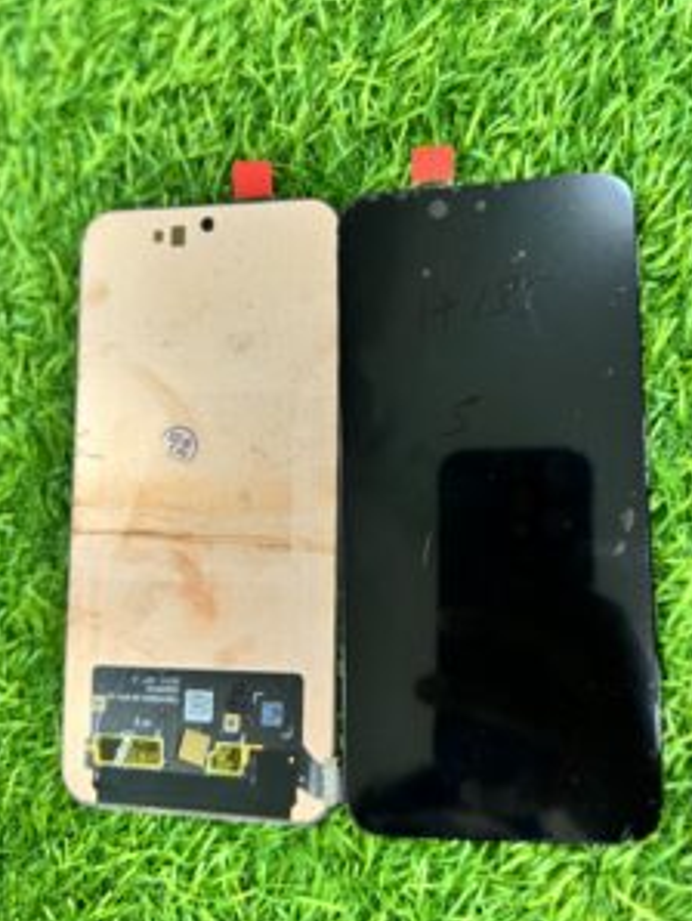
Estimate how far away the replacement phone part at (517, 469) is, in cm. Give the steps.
Edge pixels: (493, 183), (505, 841)
Physical size ≈ 16.0 cm
Size in pixels = √((505 - 493)² + (841 - 183)²) = 658 px
Focal length ≈ 860 px
Depth = focal length × physical size / size in pixels = 860 × 16.0 / 658 = 20.9 cm
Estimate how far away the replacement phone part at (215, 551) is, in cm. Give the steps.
Edge pixels: (199, 205), (199, 817)
Physical size ≈ 15.9 cm
Size in pixels = 817 - 205 = 612 px
Depth = focal length × physical size / size in pixels = 860 × 15.9 / 612 = 22.3 cm
